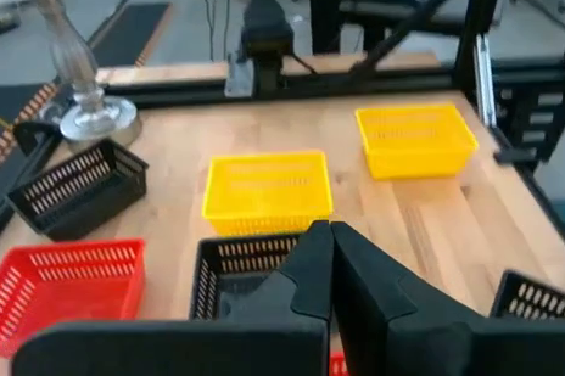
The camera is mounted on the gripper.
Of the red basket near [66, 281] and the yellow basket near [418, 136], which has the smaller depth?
The red basket

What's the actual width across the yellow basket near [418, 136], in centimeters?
16.1 centimetres

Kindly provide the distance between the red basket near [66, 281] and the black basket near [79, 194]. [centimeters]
14.7 centimetres

